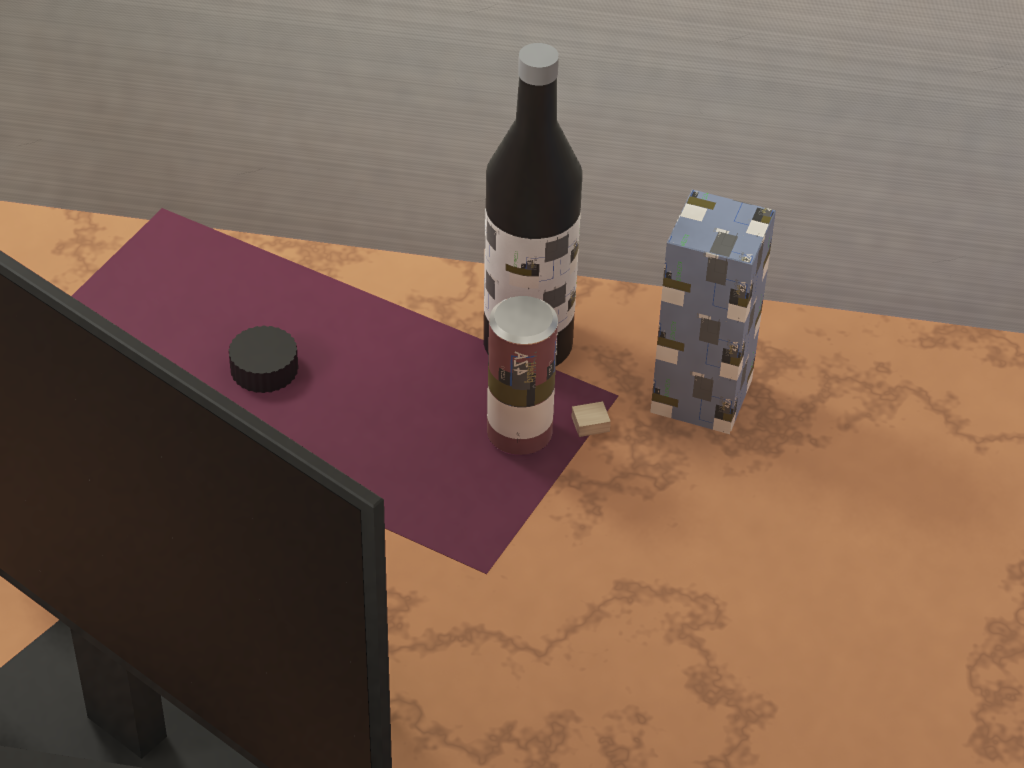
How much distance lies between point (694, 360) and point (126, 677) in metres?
0.532

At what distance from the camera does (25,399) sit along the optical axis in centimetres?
133.2

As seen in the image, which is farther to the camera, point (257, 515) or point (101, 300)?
point (101, 300)

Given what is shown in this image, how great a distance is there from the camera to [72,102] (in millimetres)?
2312

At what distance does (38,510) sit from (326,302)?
0.538 m

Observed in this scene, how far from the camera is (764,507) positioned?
69.21 inches

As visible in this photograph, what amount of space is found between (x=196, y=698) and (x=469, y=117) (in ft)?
3.144

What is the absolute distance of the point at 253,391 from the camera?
1.834 metres

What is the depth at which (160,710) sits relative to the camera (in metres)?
1.556

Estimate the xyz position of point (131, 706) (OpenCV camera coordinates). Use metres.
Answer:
(-0.261, 0.221, 1.524)

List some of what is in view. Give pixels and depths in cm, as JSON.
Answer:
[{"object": "bottle", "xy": [534, 203], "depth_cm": 172.2}, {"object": "can", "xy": [521, 375], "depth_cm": 171.9}]

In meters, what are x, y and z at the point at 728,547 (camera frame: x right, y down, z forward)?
(0.168, 0.127, 1.728)

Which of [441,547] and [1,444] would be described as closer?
[1,444]

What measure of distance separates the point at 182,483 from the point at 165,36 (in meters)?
1.065

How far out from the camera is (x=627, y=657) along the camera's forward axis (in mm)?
1651

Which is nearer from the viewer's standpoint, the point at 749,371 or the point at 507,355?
the point at 507,355

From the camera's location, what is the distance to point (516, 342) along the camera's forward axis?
5.561 feet

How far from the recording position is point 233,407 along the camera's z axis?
1.178 m
